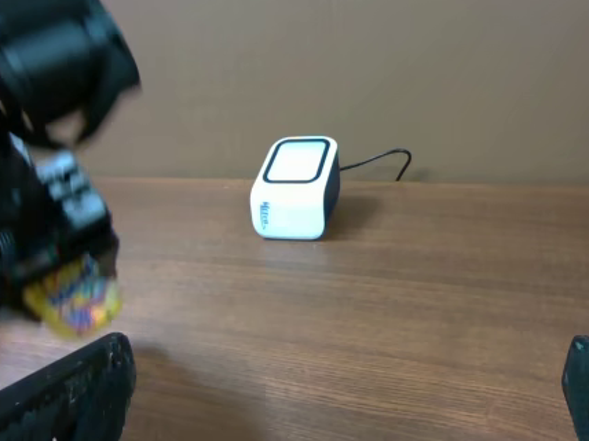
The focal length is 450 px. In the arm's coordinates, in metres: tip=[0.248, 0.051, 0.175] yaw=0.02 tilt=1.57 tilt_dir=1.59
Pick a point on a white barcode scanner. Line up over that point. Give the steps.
White barcode scanner: pixel (293, 194)
Going straight down, the gripper lands: below the picture
Offset right in the picture ≈ -0.076 m
Offset up in the picture ≈ 0.386 m
Picture right, in the arm's axes = (cos(yaw), sin(yaw)) = (cos(0.02), sin(0.02)) = (1.000, 0.020)
Picture up, in the arm's axes = (-sin(yaw), cos(yaw)) = (-0.020, 1.000)
Move = offset right × picture right + offset up × picture up = -0.076 × (1.000, 0.020) + 0.386 × (-0.020, 1.000) = (-0.084, 0.384) m
Goal = tip + move = (0.248, 0.051) + (-0.084, 0.384) = (0.164, 0.435) m
Length of the move = √((-0.084)² + 0.384²) = 0.393 m
Lined up already (within 0.02 m)? 0.393 ≥ 0.02, so no
